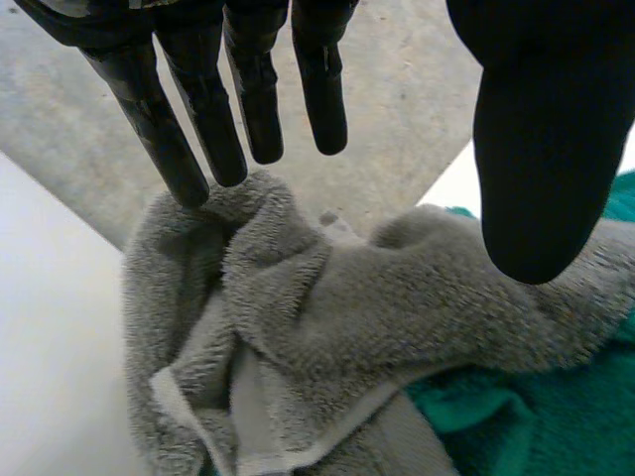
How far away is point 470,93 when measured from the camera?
1.605ft

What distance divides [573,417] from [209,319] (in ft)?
0.476

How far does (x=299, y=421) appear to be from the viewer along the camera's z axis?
0.470ft

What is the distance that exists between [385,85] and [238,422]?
429 millimetres

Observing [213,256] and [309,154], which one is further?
[309,154]

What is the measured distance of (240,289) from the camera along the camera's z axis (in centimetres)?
19.0

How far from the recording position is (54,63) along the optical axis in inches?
16.40

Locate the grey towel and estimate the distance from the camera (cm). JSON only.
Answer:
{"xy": [337, 297], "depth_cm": 16.4}

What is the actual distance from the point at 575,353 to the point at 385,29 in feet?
1.520

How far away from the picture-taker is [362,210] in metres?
0.471

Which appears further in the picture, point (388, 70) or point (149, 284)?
point (388, 70)

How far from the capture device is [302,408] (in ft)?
0.480

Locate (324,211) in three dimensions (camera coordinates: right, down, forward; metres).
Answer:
(0.008, -0.035, 0.461)

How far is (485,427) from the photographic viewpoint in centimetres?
12.0

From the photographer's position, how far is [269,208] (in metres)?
0.197

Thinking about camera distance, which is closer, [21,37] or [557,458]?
[557,458]

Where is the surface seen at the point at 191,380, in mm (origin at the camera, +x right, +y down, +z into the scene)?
(-48, 53, 148)

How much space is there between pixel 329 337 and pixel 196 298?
8.1 centimetres
